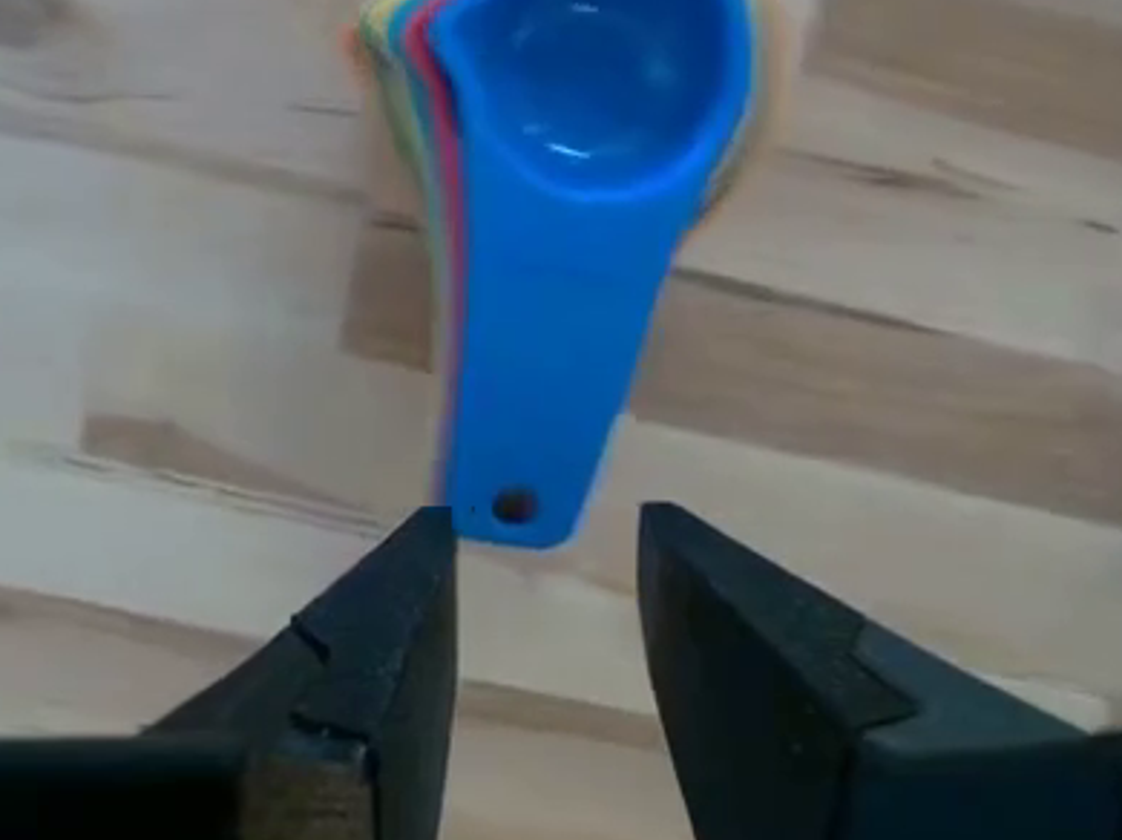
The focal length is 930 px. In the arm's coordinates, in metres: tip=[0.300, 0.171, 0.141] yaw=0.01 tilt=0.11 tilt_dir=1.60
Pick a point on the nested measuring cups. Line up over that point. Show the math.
Nested measuring cups: pixel (573, 76)
Spot straight below the gripper: (521, 375)
Offset right in the image: about 0.010 m
Offset up in the image: about 0.057 m
Image right, in the arm's axes = (cos(yaw), sin(yaw)) = (cos(0.01), sin(0.01)) = (1.000, 0.010)
Image up, in the arm's axes = (-sin(yaw), cos(yaw)) = (-0.010, 1.000)
Move = offset right * image right + offset up * image up = 0.010 * (1.000, 0.010) + 0.057 * (-0.010, 1.000) = (0.009, 0.057) m
New position = tip + move = (0.300, 0.171) + (0.009, 0.057) = (0.309, 0.228) m
Distance to move = sqrt(0.009^2 + 0.057^2) = 0.058 m
Lined up before moving (within 0.02 m)? 0.058 >= 0.02, so no
